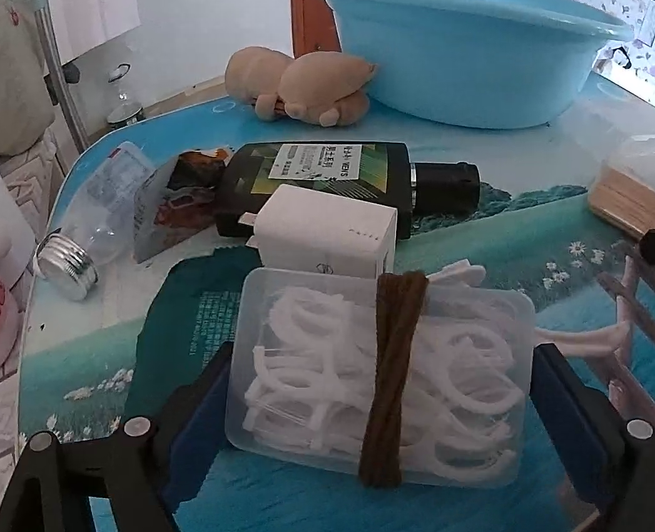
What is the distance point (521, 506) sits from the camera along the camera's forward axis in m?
0.085

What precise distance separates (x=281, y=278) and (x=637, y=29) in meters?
1.642

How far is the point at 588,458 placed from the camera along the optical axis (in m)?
0.058

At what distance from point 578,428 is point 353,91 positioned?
0.204 meters

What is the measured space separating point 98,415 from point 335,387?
9.2cm

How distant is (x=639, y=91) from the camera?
36.04 inches

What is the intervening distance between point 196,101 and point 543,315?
1532mm

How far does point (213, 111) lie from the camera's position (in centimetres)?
27.0

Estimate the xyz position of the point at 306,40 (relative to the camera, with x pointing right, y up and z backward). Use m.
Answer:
(-0.120, 0.947, -1.437)

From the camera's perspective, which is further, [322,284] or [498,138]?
[498,138]

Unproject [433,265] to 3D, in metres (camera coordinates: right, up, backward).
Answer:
(0.042, 0.000, -0.150)

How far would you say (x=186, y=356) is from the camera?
0.120 m

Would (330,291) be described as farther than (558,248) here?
No

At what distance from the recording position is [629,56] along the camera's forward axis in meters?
0.976

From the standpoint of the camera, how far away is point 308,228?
0.118 meters

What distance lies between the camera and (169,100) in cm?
131.5

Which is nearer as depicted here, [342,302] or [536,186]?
[342,302]

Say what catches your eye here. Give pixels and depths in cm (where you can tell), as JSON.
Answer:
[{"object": "dark bottle", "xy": [323, 186]}, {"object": "clear bottle", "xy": [85, 236]}, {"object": "plush toy", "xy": [310, 86], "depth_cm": 21.0}, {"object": "white charger block", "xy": [329, 236], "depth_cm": 11.5}]
